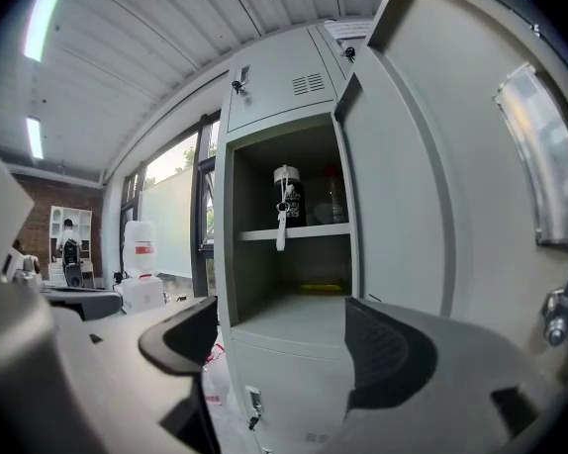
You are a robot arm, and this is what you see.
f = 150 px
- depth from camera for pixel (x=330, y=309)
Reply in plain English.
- 353 mm from the camera.
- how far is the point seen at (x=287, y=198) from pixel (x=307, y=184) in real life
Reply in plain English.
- Close to 302 mm.
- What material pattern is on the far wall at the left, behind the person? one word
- Brick
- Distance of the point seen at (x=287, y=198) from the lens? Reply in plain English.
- Estimated at 327 mm.
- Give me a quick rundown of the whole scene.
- A gripper is pointed at an open grey metal locker with a black bottle with a pale lid on its inner shelf and a yellow item lower down. To the left are windows, a large translucent water jug and a person in the background near a brick wall. The ceiling is light and ribbed, with bright strip lights.
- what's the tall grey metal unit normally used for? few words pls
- Storing belongings
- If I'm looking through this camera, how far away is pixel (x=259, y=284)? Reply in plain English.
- Pixel (x=259, y=284) sits about 408 mm away.
